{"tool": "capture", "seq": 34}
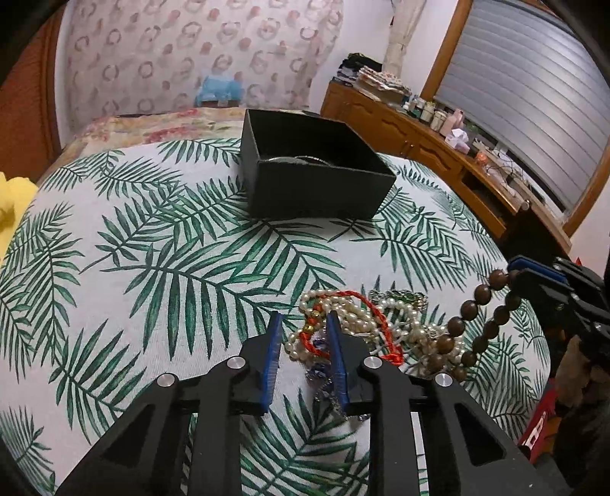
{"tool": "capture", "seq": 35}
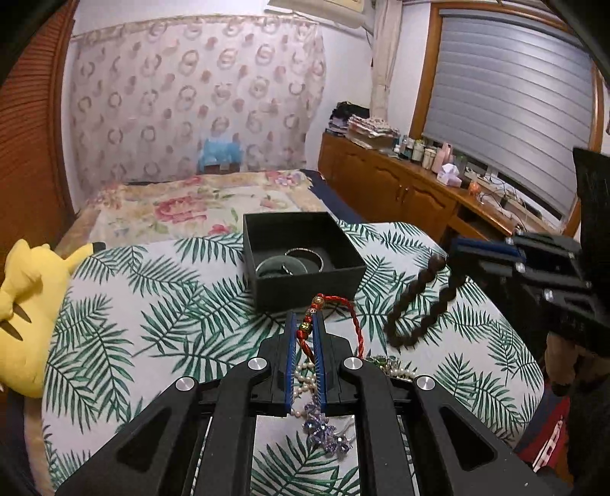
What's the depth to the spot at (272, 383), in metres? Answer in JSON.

{"value_m": 0.075}

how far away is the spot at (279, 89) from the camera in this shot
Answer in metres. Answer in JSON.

{"value_m": 1.658}

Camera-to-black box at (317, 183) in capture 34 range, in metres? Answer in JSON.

{"value_m": 0.180}

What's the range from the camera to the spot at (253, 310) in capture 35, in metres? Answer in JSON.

{"value_m": 0.262}

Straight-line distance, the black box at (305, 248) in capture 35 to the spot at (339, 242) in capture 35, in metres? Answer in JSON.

{"value_m": 0.062}

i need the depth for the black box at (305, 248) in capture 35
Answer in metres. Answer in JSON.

{"value_m": 0.366}

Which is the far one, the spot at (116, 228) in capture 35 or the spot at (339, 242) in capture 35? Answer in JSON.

{"value": "spot at (116, 228) in capture 35"}

